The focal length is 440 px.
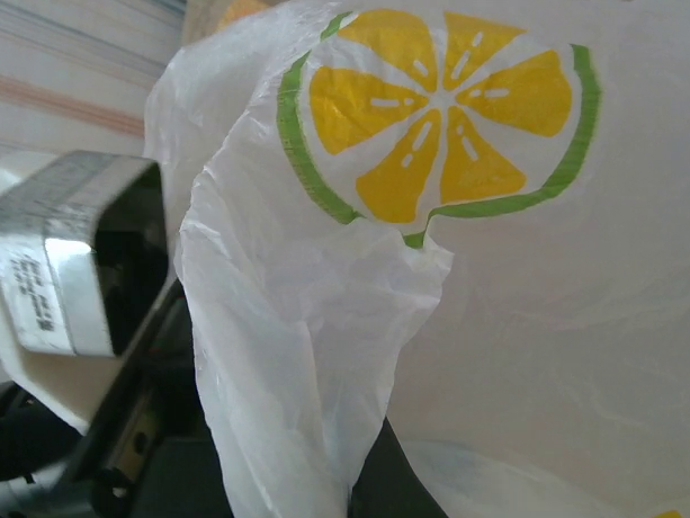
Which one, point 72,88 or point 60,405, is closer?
point 60,405

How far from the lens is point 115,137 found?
2.430ft

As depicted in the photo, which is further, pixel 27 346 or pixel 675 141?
pixel 675 141

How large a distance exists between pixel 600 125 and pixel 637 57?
0.122ft

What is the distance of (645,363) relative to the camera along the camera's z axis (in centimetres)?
21.2

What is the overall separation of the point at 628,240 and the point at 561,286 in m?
0.039

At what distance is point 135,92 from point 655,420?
2.710 feet

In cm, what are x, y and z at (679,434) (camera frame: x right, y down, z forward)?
(15.0, 7.9, 19.8)

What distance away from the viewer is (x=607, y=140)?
0.223 metres

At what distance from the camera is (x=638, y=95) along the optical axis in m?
0.218

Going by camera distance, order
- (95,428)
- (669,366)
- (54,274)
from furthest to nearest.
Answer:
(669,366) → (95,428) → (54,274)

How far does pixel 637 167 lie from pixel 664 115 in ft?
0.085

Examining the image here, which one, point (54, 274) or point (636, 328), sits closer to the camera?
point (54, 274)

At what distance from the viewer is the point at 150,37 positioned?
754 millimetres

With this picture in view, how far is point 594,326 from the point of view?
0.229 metres

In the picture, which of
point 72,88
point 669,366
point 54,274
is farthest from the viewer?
point 72,88

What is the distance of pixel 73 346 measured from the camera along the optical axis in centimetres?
11.1

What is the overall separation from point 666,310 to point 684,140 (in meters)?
0.080

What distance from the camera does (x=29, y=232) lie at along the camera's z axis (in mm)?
96

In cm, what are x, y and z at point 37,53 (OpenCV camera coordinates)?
(-46.0, -30.7, 65.4)

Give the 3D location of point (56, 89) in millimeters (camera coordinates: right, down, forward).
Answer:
(-445, -262, 676)

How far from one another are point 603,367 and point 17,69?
81.1 centimetres

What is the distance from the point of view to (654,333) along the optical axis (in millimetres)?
211
